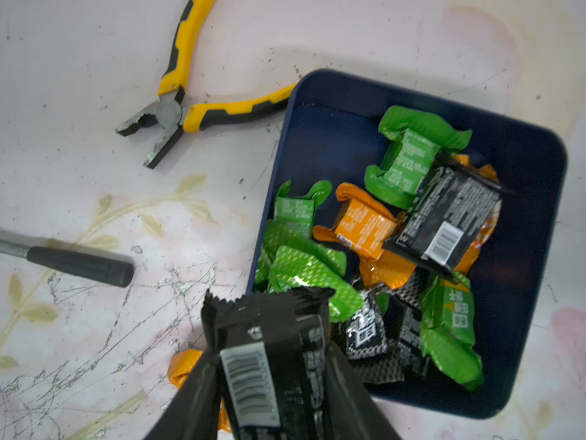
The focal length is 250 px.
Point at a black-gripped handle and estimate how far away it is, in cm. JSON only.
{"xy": [107, 270], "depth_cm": 20.1}
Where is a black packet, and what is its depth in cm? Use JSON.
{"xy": [457, 198], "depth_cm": 18.1}
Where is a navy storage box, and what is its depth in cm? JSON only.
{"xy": [331, 142], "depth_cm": 21.3}
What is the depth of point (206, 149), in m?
0.21
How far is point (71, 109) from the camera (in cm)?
20.9
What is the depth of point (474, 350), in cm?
19.4
